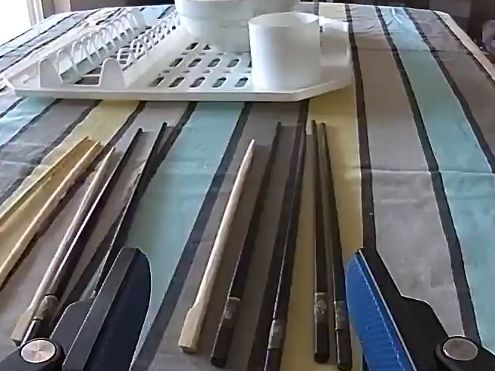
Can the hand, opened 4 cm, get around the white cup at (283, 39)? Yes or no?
no
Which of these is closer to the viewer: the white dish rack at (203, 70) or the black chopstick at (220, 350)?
the black chopstick
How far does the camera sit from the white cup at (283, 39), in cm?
40.8 cm
